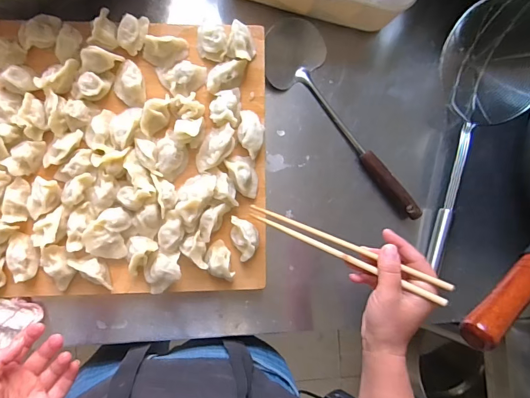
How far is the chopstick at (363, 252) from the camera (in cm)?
43.4
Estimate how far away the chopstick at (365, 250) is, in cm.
43.5
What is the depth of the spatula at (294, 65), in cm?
56.1
